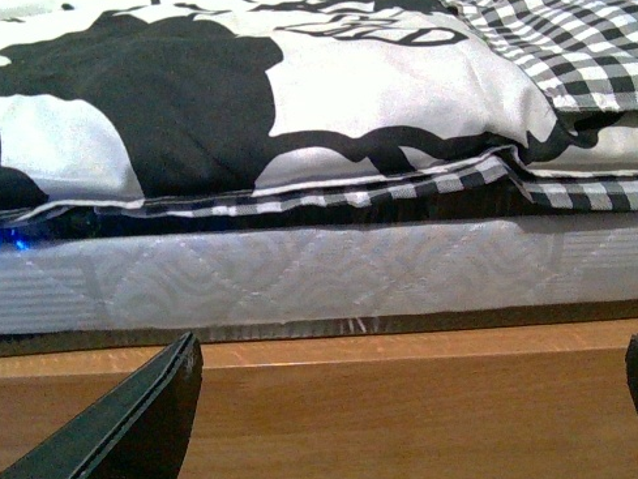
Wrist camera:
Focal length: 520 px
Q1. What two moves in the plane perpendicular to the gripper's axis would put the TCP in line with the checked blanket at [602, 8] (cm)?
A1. Right by 13.9 cm, then up by 3.2 cm

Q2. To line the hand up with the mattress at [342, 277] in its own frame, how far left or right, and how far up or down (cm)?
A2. Left by 2.1 cm, then down by 8.1 cm

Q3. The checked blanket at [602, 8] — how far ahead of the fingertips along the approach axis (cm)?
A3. 27.8 cm

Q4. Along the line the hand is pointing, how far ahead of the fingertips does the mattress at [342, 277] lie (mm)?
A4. 144 mm

